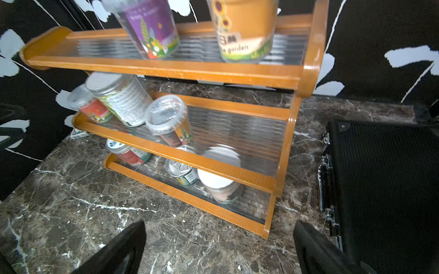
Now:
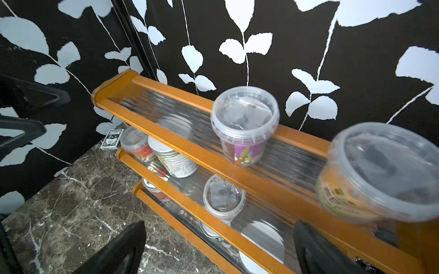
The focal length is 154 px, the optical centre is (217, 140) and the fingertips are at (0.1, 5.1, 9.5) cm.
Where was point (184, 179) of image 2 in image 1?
[139, 127]
